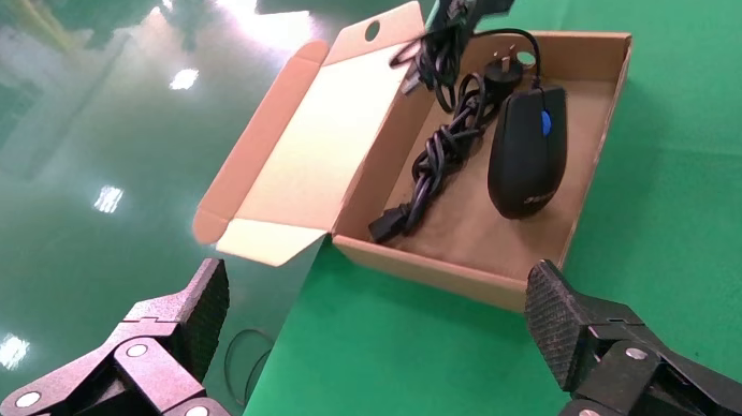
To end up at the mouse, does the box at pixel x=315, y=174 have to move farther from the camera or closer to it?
Closer
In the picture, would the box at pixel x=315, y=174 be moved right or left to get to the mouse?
Right
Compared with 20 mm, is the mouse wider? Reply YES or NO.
YES
